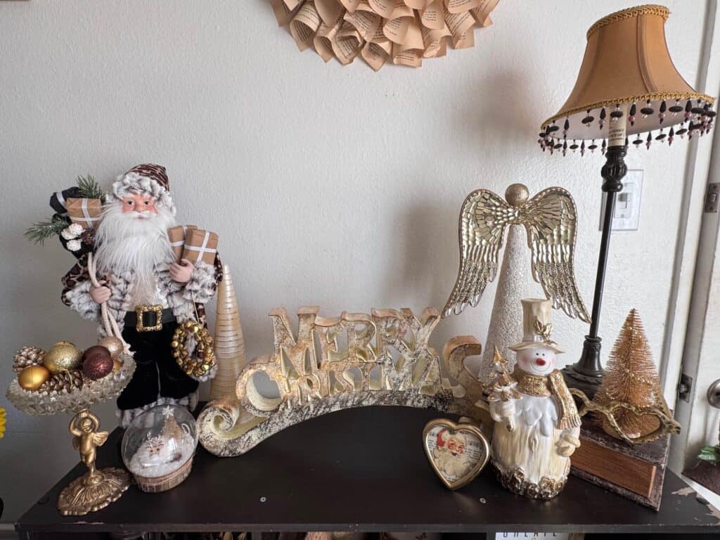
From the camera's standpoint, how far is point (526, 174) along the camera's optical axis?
836 millimetres

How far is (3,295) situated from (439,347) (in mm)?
1122

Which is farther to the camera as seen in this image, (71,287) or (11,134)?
(11,134)

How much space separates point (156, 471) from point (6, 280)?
699 millimetres

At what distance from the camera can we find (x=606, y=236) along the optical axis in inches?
27.2

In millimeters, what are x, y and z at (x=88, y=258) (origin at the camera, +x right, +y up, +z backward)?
(-524, 22, -668)

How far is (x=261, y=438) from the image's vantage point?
2.23 ft

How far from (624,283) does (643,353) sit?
0.37m

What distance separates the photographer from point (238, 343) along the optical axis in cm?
77

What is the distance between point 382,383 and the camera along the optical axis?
70 cm

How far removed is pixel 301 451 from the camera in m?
0.68

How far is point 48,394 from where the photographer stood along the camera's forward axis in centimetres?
53

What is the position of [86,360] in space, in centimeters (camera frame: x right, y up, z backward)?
(-42, -14, -54)

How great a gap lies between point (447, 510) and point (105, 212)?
0.80 m

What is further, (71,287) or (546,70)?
(546,70)

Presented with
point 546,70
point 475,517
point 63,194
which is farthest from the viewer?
point 546,70

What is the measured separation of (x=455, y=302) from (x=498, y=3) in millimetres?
682

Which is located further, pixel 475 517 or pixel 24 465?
pixel 24 465

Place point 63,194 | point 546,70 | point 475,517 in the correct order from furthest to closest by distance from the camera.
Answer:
1. point 546,70
2. point 63,194
3. point 475,517

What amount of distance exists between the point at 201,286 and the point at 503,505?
2.15 ft

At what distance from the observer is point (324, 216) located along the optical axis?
855 millimetres

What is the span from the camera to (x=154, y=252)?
67 centimetres

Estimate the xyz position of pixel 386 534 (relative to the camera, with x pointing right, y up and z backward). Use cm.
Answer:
(6, -58, -76)
